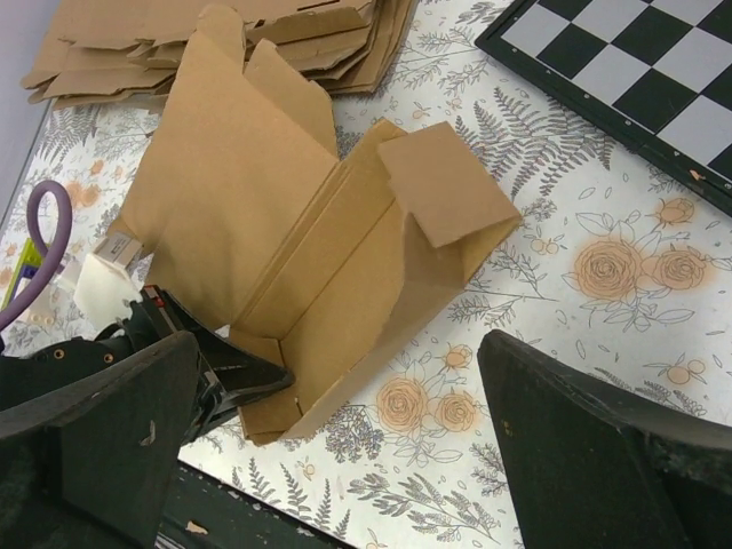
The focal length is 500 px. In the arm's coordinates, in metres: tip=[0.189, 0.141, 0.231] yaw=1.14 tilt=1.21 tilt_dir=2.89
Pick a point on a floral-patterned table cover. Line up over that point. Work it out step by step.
Floral-patterned table cover: at (630, 280)
Where the gripper would land: (488, 390)
Offset right in the image ≈ 0.098 m
Offset up in the image ≈ 0.067 m
Image right, in the arm's axes = (cos(yaw), sin(yaw)) = (cos(1.14), sin(1.14)) = (0.418, 0.909)
Image up, in the arm's axes = (-sin(yaw), cos(yaw)) = (-0.909, 0.418)
Move = offset right * image right + offset up * image up = 0.098 * (0.418, 0.909) + 0.067 * (-0.909, 0.418) = (-0.020, 0.117) m
New position = tip + move = (0.189, 0.141) + (-0.020, 0.117) = (0.169, 0.258) m
Length of the move = sqrt((-0.020)^2 + 0.117^2) = 0.119 m
Lined up before moving (within 0.02 m)? 0.119 >= 0.02, so no
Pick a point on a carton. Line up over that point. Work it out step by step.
Carton: at (317, 248)
Where the gripper would land: (488, 390)
Offset right in the image ≈ -0.108 m
Offset up in the image ≈ 0.108 m
Image right, in the arm's axes = (cos(yaw), sin(yaw)) = (cos(1.14), sin(1.14)) = (0.418, 0.909)
Image up, in the arm's axes = (-sin(yaw), cos(yaw)) = (-0.909, 0.418)
Move = offset right * image right + offset up * image up = -0.108 * (0.418, 0.909) + 0.108 * (-0.909, 0.418) = (-0.143, -0.053) m
New position = tip + move = (0.189, 0.141) + (-0.143, -0.053) = (0.046, 0.088) m
Length of the move = sqrt((-0.143)^2 + (-0.053)^2) = 0.153 m
Lined up before moving (within 0.02 m)? 0.153 >= 0.02, so no
